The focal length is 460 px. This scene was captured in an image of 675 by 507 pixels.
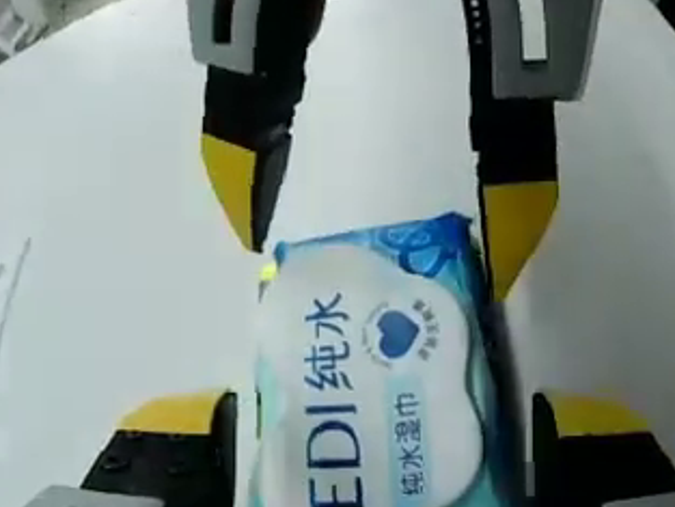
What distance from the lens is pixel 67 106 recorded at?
441 millimetres

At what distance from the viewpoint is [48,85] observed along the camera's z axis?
0.50 m

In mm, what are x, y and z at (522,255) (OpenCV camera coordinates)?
(52, 1, 121)

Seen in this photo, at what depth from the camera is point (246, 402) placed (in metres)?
0.22

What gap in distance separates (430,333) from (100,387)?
0.21 m

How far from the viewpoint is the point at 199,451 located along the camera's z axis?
83 millimetres

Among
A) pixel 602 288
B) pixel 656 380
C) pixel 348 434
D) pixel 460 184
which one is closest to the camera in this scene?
pixel 348 434

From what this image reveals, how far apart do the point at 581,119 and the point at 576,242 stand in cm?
8.9

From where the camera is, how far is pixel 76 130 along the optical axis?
40.4cm

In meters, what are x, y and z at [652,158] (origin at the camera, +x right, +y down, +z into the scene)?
(0.185, -0.052, 0.219)

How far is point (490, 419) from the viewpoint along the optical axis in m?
0.14

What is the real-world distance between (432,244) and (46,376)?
0.27 m

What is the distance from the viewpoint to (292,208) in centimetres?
27.4

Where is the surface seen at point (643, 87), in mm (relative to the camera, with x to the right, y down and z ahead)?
(206, -108, 244)

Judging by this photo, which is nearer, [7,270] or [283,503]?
[283,503]

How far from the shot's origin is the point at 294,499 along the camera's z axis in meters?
0.13

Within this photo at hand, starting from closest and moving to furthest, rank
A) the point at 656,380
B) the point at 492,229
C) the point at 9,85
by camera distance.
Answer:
the point at 492,229 → the point at 656,380 → the point at 9,85

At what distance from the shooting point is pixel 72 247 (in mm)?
317

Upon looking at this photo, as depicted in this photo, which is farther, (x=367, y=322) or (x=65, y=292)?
(x=65, y=292)

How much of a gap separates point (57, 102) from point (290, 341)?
1.602ft

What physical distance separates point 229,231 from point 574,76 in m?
0.23

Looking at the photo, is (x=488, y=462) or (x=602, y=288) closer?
(x=488, y=462)

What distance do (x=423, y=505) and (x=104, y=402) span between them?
20.6 cm
